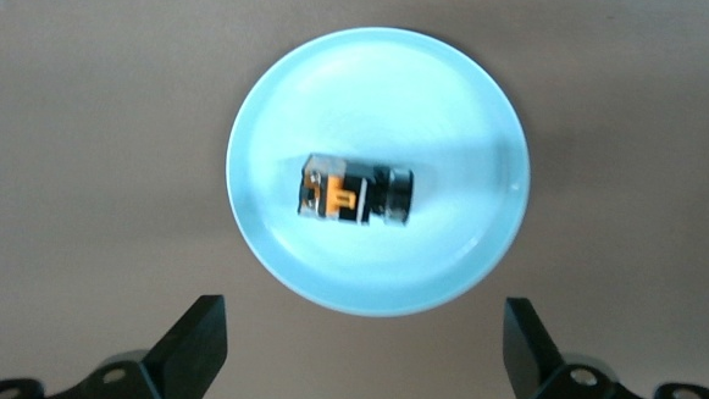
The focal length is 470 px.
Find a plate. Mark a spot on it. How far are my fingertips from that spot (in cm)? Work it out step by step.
Where the fingertips would meet: pixel (364, 323), depth ≈ 16.4 cm
Plate: pixel (477, 126), depth ≈ 29.2 cm
Forward = object depth − fingertip depth = 29.2 − 16.4 = 12.8 cm
Right of the fingertips ≈ 6.2 cm
Down from the fingertips ≈ -7.3 cm
Straight-line distance = √(forward² + right² + down²) = √(12.8² + 6.2² + (-7.3)²) = 16.0 cm
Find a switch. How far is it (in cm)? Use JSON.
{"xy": [356, 193], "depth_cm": 27.5}
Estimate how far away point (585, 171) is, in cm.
30.8
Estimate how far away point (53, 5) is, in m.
0.282
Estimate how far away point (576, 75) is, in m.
0.292
